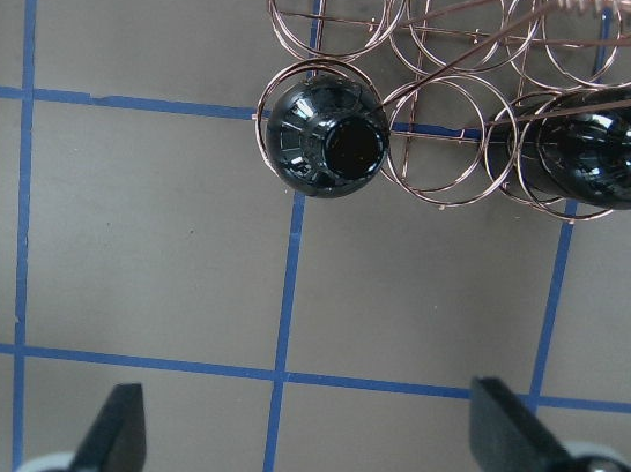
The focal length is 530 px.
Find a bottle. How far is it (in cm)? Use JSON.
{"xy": [326, 126], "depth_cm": 21.9}
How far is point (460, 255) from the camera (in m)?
0.479
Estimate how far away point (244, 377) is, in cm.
50.2
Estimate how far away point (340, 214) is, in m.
0.476
